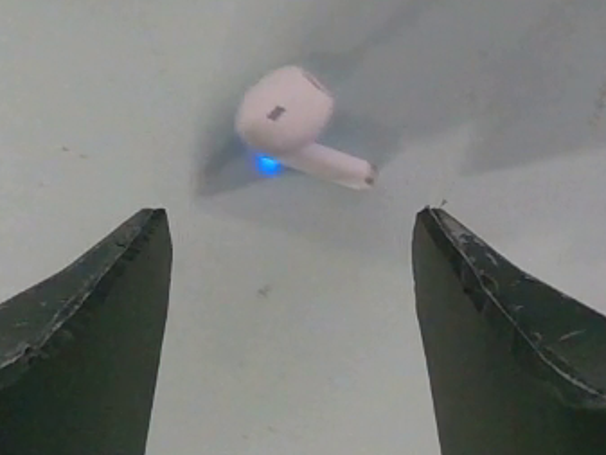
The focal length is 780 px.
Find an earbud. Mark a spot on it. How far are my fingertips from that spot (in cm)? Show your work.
Where the fingertips would meet: at (291, 223), depth: about 14.9 cm
Earbud: at (290, 103), depth: about 15.0 cm
Forward = object depth - fingertip depth = 15.0 - 14.9 = 0.1 cm
Right of the fingertips: about 0.0 cm
Down from the fingertips: about -2.3 cm
Straight-line distance = sqrt(forward^2 + right^2 + down^2) = sqrt(0.1^2 + 0.0^2 + (-2.3)^2) = 2.3 cm
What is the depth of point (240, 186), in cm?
15.8
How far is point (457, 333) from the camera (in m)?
0.106
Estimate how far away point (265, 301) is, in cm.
17.0
